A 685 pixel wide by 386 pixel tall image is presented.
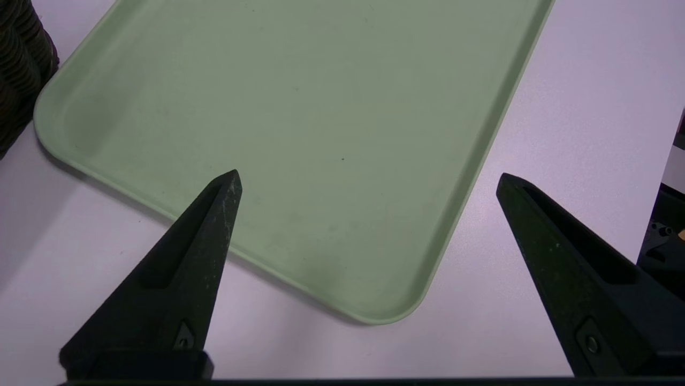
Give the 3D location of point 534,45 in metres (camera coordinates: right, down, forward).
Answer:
(0.151, -0.117, 0.267)

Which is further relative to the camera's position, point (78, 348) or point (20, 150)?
point (20, 150)

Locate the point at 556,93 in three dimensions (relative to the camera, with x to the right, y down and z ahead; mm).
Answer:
(170, -80, 271)

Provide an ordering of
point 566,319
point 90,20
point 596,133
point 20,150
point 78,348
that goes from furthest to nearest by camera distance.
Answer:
point 596,133
point 90,20
point 20,150
point 566,319
point 78,348

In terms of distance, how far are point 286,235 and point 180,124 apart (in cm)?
10.2

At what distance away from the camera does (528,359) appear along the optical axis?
230 millimetres

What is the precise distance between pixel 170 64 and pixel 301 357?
212 mm

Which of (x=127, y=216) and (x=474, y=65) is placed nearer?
(x=127, y=216)

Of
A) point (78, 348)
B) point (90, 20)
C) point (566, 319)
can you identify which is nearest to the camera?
point (78, 348)

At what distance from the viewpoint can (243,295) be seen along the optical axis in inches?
8.49

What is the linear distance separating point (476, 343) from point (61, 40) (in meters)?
0.34

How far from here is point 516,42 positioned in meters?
0.27

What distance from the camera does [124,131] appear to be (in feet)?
0.73

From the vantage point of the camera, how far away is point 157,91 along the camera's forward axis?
0.23 meters

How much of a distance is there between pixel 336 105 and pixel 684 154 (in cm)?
41.6

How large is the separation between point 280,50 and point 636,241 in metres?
0.30

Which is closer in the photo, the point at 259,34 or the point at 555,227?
the point at 555,227

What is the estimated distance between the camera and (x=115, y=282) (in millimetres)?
208

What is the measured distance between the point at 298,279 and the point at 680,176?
446 mm

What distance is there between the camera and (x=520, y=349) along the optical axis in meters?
0.23

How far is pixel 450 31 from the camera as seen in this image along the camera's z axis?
267mm

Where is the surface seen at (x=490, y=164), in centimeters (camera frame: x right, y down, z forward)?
(10.9, -2.3, 25.3)

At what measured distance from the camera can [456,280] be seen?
234 mm
